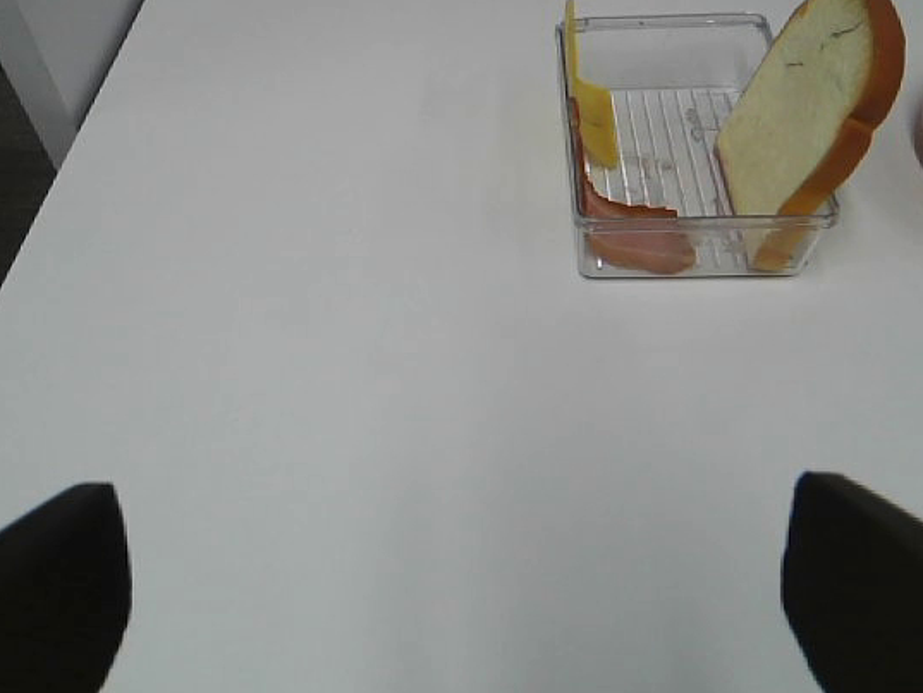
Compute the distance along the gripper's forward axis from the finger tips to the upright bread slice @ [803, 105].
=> 34.3 cm.
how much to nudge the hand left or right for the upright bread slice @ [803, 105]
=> 18.3 cm right.
